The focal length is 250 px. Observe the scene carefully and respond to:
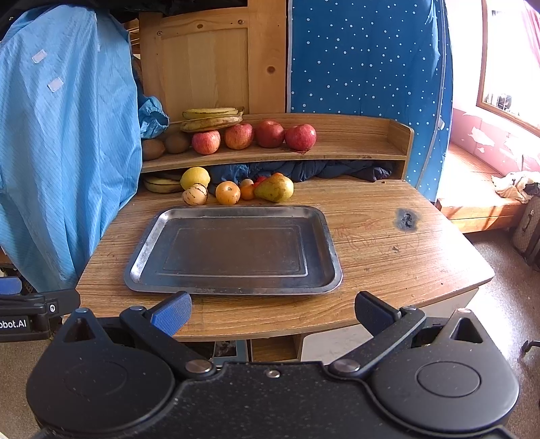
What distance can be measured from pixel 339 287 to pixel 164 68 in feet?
1.986

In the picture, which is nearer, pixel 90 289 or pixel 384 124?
pixel 90 289

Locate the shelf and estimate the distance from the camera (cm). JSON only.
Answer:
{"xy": [354, 149], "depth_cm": 57.4}

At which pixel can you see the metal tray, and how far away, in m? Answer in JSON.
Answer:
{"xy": [149, 236], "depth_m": 0.388}

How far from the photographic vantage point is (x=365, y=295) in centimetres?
11.7

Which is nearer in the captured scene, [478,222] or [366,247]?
[366,247]

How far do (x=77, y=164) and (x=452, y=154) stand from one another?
2.593 m

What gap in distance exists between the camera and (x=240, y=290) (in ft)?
0.997

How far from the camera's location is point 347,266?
0.358 m

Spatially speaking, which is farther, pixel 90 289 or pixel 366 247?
pixel 366 247

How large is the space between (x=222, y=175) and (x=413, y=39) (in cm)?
61.0

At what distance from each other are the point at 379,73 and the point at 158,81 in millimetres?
556

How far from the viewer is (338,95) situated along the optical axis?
0.559 meters

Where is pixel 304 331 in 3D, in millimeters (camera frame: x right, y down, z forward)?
(38, 117, 284)

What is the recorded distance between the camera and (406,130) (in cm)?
53.8

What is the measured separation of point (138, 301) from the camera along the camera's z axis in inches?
11.75

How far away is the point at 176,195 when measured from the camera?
1.740 ft

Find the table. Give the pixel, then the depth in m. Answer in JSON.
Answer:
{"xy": [405, 257], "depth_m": 0.370}

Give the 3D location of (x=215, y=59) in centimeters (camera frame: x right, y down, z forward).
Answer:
(-13.6, -41.1, 48.4)

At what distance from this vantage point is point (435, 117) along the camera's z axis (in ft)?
1.783
